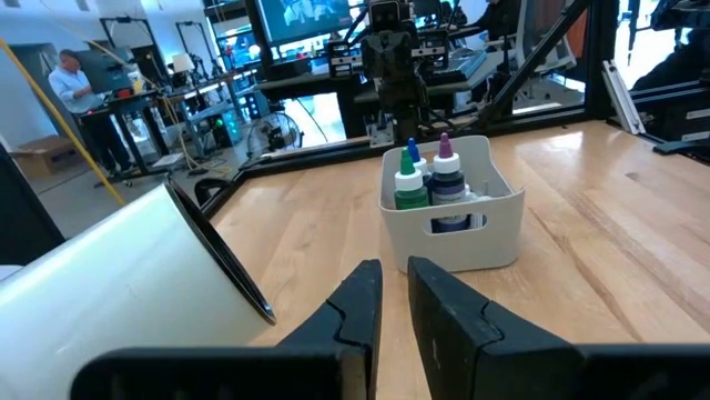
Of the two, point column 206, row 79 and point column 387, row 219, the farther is point column 206, row 79.
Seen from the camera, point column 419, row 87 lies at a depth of 0.687 m.
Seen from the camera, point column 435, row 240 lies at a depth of 0.343 m.
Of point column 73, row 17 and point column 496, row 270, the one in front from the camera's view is point column 496, row 270.
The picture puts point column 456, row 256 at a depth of 0.352 m.
